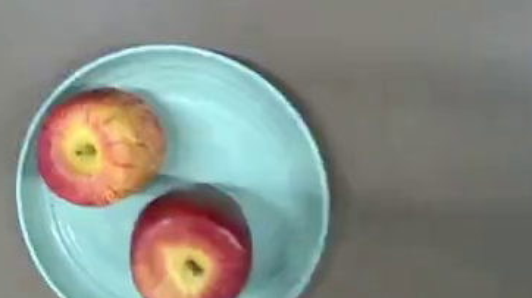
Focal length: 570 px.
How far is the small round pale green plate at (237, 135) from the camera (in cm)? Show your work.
Actual span: about 20.2 cm
Edges: (16, 198), (328, 198)
Span in pixels = 328 - 16 = 312 px
Distance from the camera = focal length * actual span / span in pixels = 570 * 20.2 / 312 = 36.9 cm
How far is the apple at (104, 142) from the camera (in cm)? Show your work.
Actual span: about 7.6 cm
Edges: (41, 175), (156, 117)
Span in pixels = sqrt((156 - 41)^2 + (175 - 117)^2) = 129 px
Distance from the camera = focal length * actual span / span in pixels = 570 * 7.6 / 129 = 33.6 cm
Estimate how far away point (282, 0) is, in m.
0.356
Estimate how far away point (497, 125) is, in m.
0.351
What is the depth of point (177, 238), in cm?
32.6
